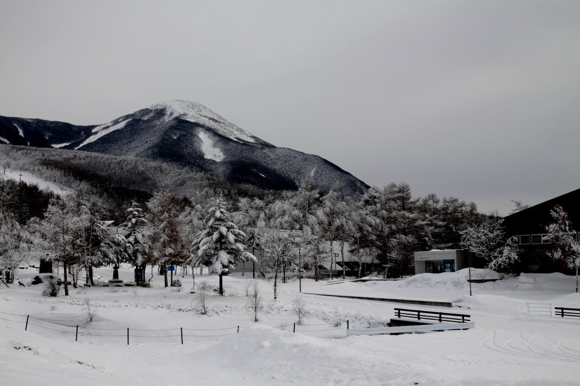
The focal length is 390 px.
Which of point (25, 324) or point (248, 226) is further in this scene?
point (248, 226)

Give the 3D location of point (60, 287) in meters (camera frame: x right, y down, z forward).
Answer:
(-23.70, 9.82, 40.66)

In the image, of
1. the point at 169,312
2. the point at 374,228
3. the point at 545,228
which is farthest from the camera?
the point at 374,228

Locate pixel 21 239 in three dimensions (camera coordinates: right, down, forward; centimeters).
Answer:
(-2792, 481, 4091)

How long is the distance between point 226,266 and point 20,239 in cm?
2168

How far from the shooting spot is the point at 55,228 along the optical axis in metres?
38.3

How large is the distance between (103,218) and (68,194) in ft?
16.6

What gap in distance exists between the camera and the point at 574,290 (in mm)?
38750

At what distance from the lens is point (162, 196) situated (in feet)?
185

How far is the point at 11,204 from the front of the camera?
64625 mm

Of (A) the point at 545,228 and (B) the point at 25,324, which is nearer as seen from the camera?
(B) the point at 25,324

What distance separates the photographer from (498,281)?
4625 centimetres

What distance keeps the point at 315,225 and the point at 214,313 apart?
105ft

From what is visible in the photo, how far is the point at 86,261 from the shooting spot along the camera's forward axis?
4109cm

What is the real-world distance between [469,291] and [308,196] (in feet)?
105

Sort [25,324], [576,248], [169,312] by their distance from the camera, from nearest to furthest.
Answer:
1. [25,324]
2. [169,312]
3. [576,248]

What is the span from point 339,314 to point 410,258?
33.2 metres

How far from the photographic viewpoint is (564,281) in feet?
138

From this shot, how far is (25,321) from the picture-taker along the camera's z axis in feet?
83.5

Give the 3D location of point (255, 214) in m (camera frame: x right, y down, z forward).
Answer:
(-6.23, 3.80, 70.25)

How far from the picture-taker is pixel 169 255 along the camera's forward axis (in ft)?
157

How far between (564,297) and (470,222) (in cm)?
3703

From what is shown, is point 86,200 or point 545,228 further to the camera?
point 86,200
